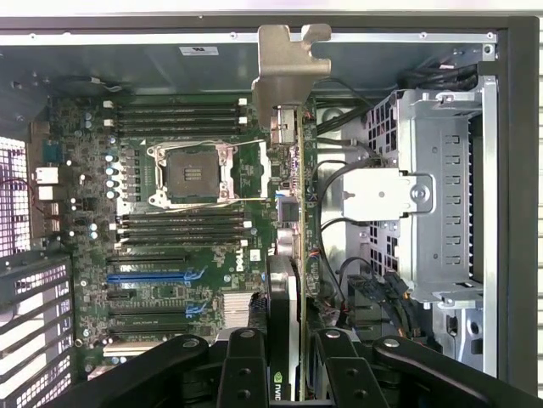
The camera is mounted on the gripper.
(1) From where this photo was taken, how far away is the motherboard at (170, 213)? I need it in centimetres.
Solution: 38.2 cm.
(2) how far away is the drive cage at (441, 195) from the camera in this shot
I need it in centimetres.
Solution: 31.3 cm.
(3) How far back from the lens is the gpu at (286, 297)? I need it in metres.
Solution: 0.129 m.
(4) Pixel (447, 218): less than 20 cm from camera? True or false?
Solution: False.
